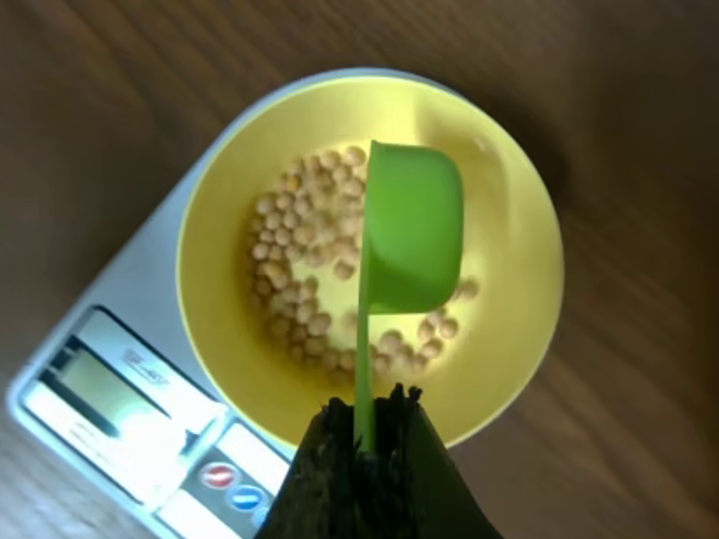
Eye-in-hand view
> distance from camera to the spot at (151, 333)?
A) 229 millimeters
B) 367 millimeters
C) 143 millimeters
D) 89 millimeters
A
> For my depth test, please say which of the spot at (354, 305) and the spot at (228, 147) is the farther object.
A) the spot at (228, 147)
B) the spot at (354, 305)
B
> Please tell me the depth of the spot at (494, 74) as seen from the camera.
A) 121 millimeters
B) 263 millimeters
B
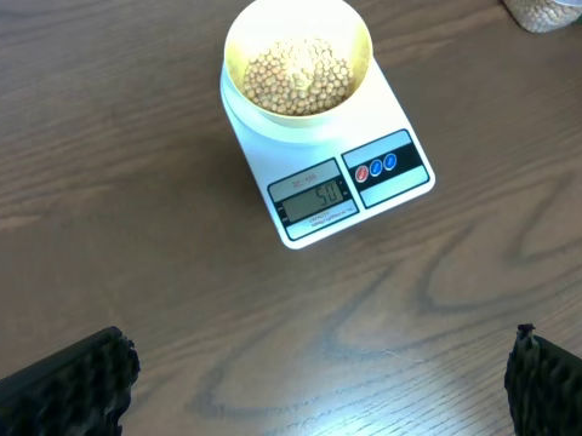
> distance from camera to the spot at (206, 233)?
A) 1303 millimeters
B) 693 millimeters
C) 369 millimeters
C
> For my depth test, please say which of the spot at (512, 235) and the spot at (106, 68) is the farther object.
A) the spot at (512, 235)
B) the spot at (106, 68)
B
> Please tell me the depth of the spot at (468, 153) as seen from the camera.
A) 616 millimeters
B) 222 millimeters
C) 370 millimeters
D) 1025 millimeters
C
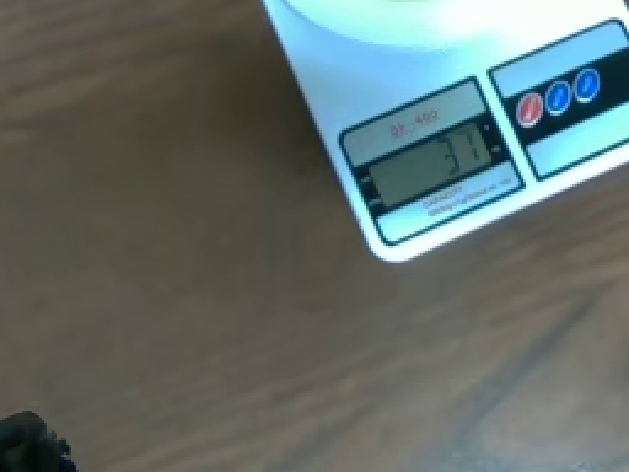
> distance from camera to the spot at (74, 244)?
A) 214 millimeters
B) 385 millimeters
B
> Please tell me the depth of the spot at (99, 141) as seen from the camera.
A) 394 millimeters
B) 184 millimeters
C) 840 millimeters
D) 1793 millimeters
A
